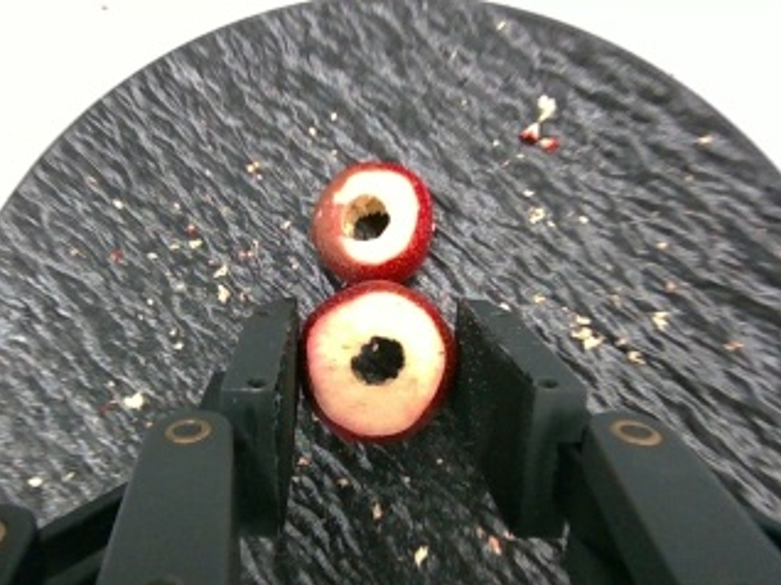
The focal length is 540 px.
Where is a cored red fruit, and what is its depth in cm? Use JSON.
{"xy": [352, 352], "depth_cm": 9.3}
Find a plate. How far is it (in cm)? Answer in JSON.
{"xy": [116, 222], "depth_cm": 14.1}
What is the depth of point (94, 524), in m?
0.064
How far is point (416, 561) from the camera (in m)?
0.121
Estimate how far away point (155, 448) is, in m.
0.063
